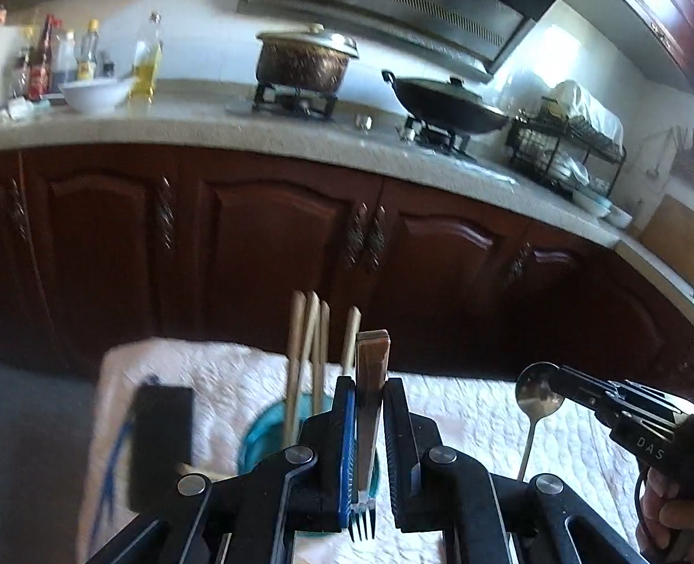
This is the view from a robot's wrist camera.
1. Work out how much farther pixel (102, 441) lies from the camera than pixel (657, 404) does.
5.7 inches.
2. Give me the depth of pixel (188, 406).
14.4 inches.
3. Depth estimate for pixel (455, 39), please.
36.0 inches.
